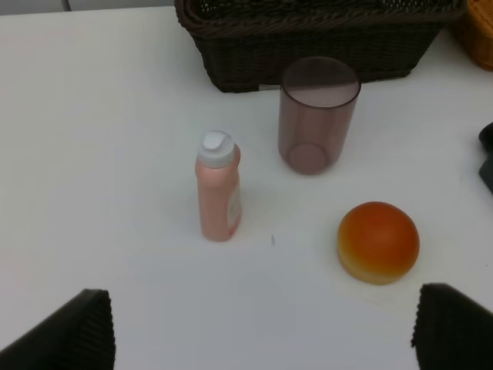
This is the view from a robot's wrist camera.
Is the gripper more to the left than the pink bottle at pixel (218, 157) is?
No.
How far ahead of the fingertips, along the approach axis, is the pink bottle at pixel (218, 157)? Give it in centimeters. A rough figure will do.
21 centimeters.
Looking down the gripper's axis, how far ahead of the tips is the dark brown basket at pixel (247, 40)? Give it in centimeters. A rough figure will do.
38 centimeters.
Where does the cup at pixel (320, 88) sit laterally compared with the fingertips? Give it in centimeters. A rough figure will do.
Right 6 centimeters.
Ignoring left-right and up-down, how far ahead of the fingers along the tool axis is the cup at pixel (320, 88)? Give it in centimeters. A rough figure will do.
32 centimeters.
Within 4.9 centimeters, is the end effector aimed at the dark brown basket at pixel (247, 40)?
Yes.
